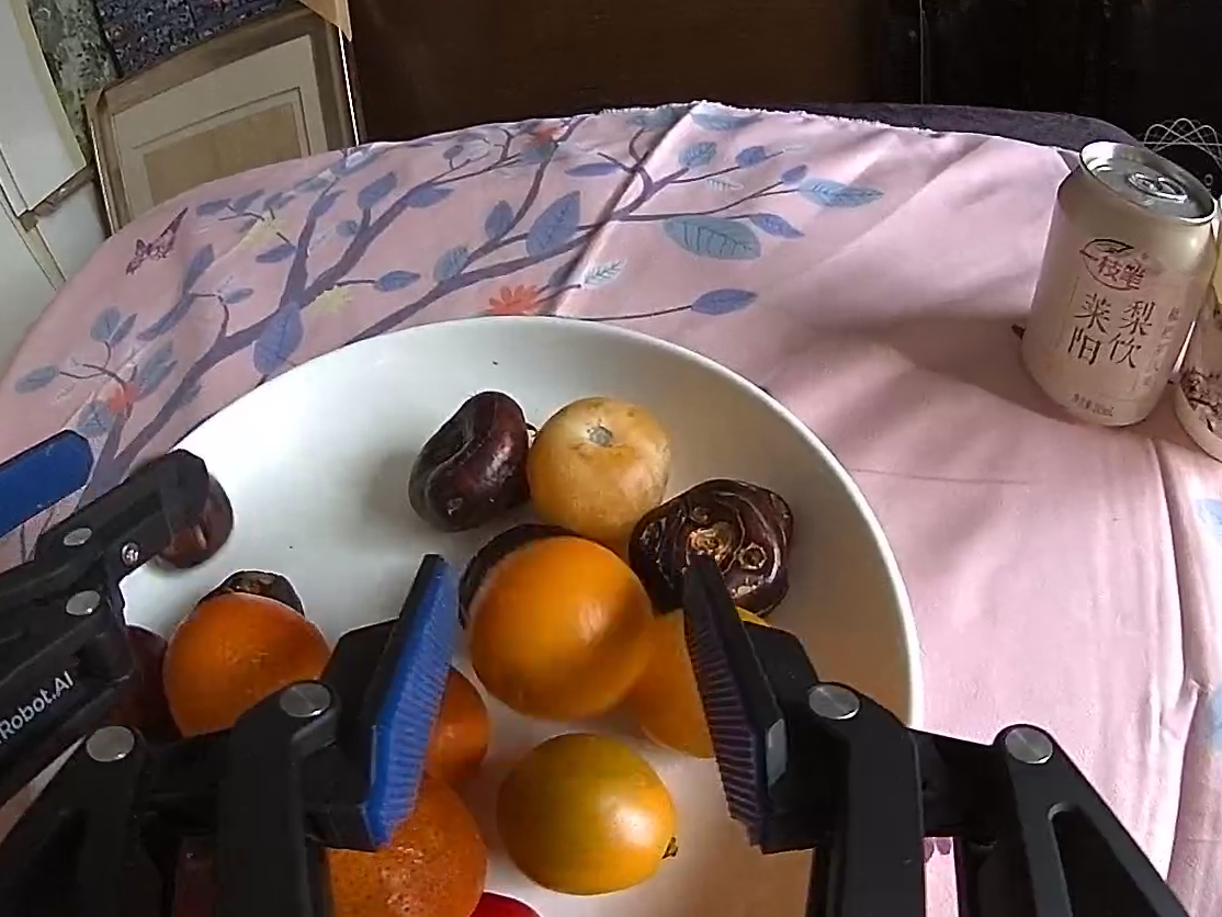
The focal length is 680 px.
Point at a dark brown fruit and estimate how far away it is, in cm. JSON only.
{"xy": [742, 524], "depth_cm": 16.7}
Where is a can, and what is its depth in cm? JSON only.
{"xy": [1126, 271], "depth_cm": 15.5}
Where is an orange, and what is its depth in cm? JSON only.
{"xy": [558, 613], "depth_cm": 13.0}
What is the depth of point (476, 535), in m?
0.208
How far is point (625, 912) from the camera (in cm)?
12.3
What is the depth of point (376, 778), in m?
0.069
